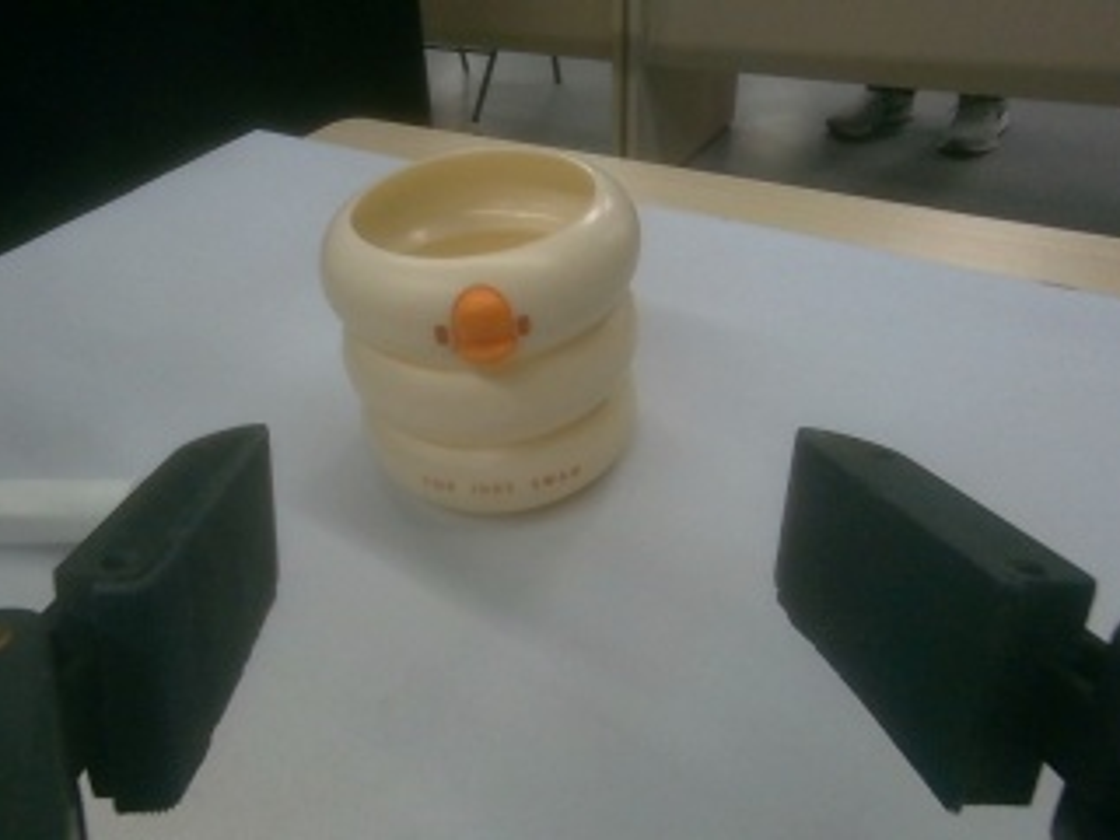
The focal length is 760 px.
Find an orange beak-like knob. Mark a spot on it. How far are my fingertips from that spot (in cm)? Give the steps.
Where the fingertips would meet: at (517, 464), depth ≈ 11.2 cm
Orange beak-like knob: at (481, 323), depth ≈ 21.0 cm
Ahead = object depth - fingertip depth = 21.0 - 11.2 = 9.8 cm
Right of the fingertips ≈ -0.2 cm
Down from the fingertips ≈ -3.3 cm
Distance = sqrt(ahead^2 + right^2 + down^2) = sqrt(9.8^2 + (-0.2)^2 + (-3.3)^2) = 10.3 cm
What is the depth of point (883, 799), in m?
0.188
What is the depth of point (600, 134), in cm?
208.7
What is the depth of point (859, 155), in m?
1.996
